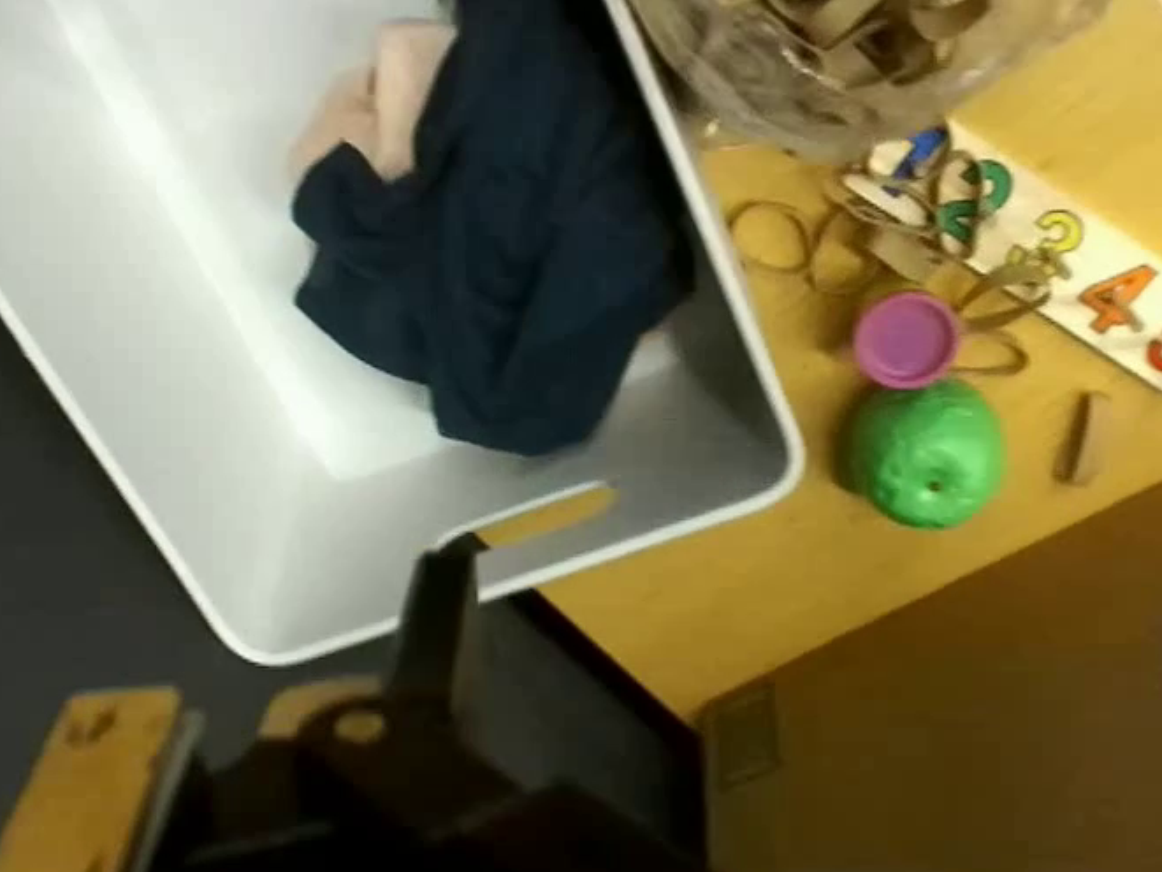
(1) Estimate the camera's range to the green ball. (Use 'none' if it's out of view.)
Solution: 0.641 m.
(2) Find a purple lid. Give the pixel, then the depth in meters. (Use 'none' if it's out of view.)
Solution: <907, 338>, 0.631 m
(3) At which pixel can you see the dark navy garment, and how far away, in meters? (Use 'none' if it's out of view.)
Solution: <537, 234>, 0.529 m
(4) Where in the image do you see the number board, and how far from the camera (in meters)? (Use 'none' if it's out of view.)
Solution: <1097, 278>, 0.656 m
